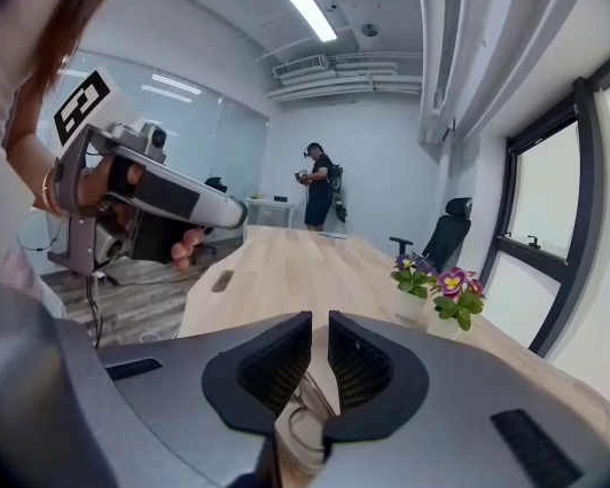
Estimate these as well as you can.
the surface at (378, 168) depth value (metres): 2.3
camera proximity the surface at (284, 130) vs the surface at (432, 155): surface at (432, 155)
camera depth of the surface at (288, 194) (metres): 3.1
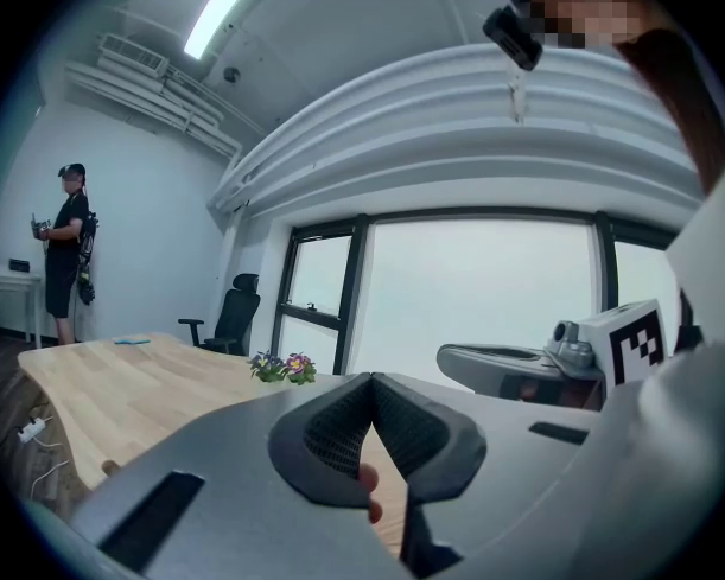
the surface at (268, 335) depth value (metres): 1.7
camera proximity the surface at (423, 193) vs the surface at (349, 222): surface at (423, 193)
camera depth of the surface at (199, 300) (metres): 1.8
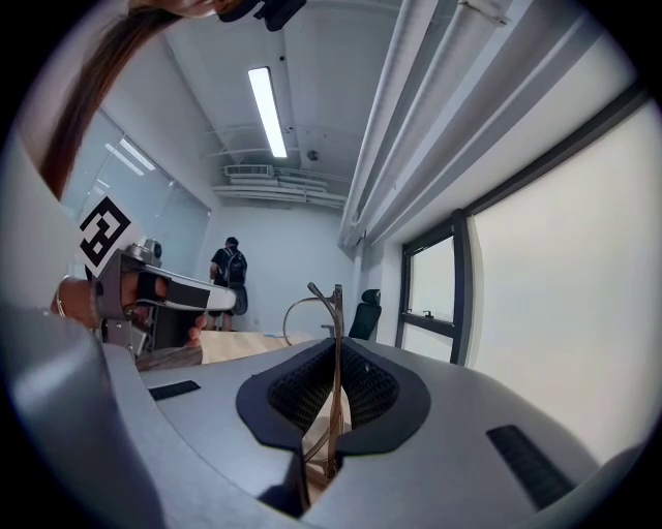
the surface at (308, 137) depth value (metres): 1.9
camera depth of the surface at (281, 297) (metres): 2.6
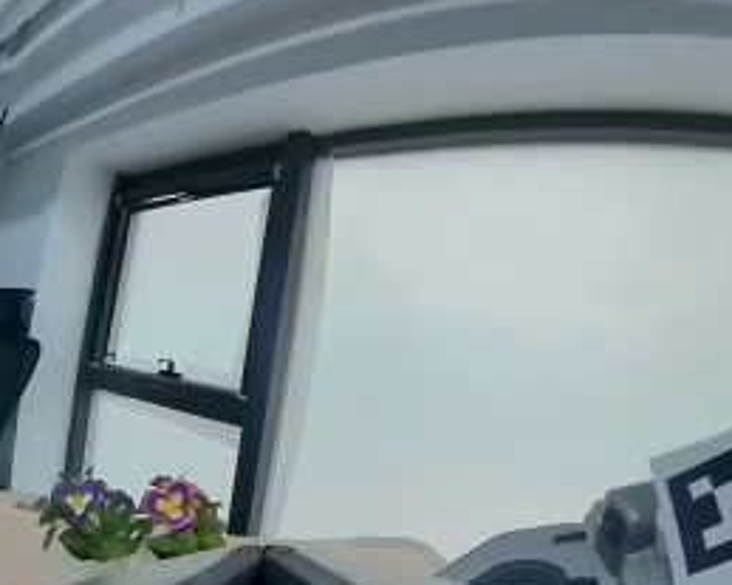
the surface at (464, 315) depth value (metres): 1.2
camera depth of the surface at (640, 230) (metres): 1.1
